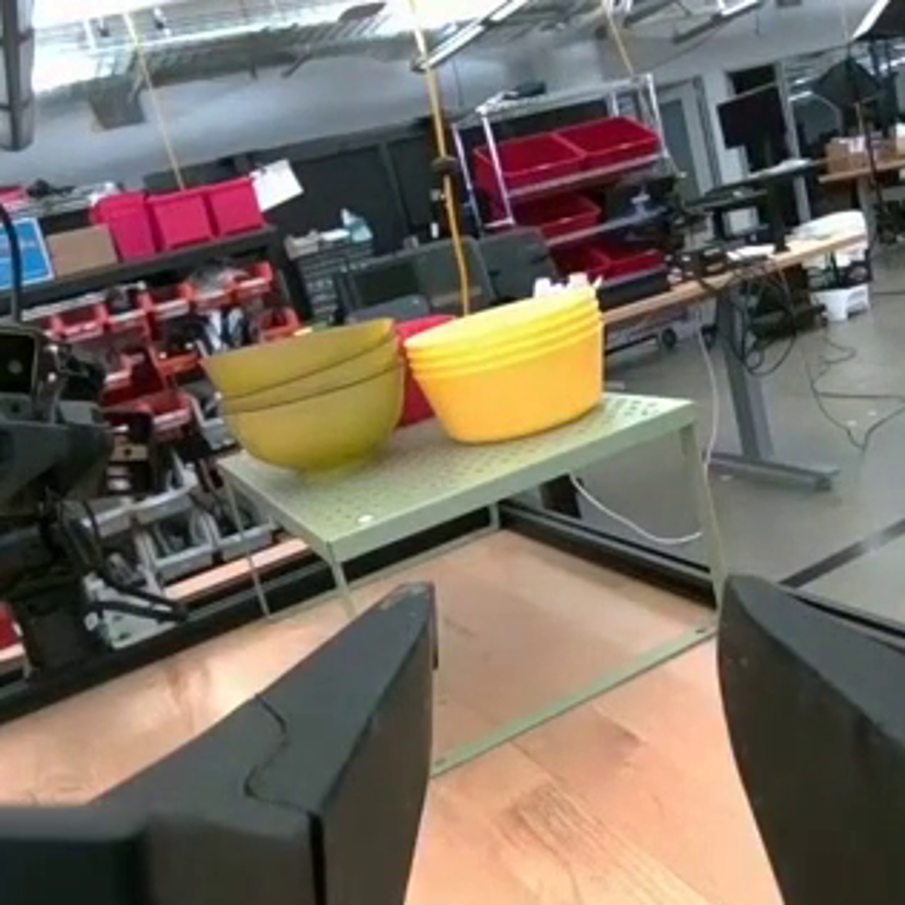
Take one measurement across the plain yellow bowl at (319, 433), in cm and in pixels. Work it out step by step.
Actual size: about 9.5 cm
Edges: (240, 443), (399, 409)
Apparent size = sqrt((399 - 240)^2 + (443 - 409)^2) = 163 px
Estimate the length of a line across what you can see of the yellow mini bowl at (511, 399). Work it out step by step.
Actual size: about 9.2 cm
Edges: (437, 413), (601, 372)
Apparent size = sqrt((601 - 437)^2 + (413 - 372)^2) = 169 px
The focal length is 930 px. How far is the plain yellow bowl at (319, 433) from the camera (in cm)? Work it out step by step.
Depth = focal length * actual size / apparent size = 930 * 9.5 / 163 = 54.2 cm
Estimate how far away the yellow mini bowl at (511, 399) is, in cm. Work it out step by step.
Depth = focal length * actual size / apparent size = 930 * 9.2 / 169 = 50.6 cm
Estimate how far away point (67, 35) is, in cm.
434.4
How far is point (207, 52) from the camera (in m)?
4.538
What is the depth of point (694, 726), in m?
0.452
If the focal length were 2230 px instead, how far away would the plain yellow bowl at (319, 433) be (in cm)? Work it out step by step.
Depth = focal length * actual size / apparent size = 2230 * 9.5 / 163 = 130.0 cm
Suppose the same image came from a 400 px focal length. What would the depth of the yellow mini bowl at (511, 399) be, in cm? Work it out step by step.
Depth = focal length * actual size / apparent size = 400 * 9.2 / 169 = 21.8 cm
